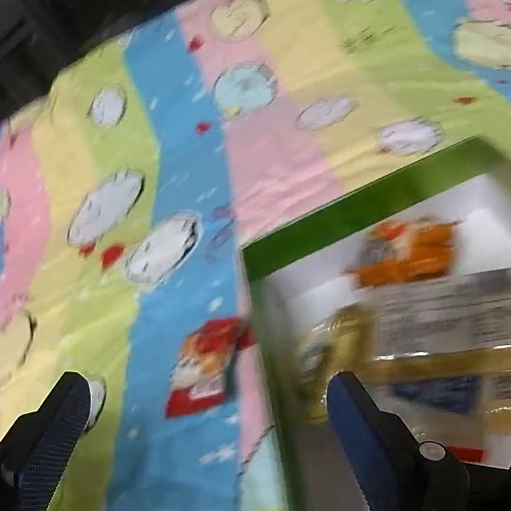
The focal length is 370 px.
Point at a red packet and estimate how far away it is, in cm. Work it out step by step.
Location: (207, 365)
Endpoints: (193, 414), (216, 318)
Size in pixels = √((216 - 193)² + (414 - 318)²) = 99 px
Actual size ≈ 7.8 cm
Distance = focal length · actual size / size in pixels = 370 · 7.8 / 99 = 29.2 cm
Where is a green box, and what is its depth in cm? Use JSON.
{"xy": [358, 200], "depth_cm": 23.1}
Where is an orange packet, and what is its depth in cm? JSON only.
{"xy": [406, 251], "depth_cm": 20.4}
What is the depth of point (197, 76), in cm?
55.9
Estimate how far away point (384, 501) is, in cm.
6.5
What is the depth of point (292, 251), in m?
0.254
